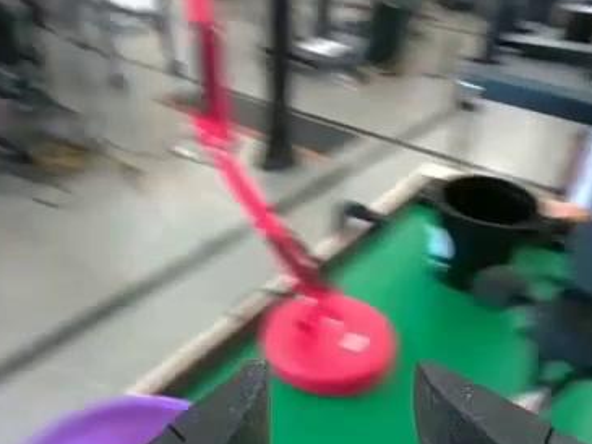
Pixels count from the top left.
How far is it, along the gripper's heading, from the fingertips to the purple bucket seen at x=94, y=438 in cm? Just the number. 21.4
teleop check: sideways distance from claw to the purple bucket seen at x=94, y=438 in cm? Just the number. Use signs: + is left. +15.3
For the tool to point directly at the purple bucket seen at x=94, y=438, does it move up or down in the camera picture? down
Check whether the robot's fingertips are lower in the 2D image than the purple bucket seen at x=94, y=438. no
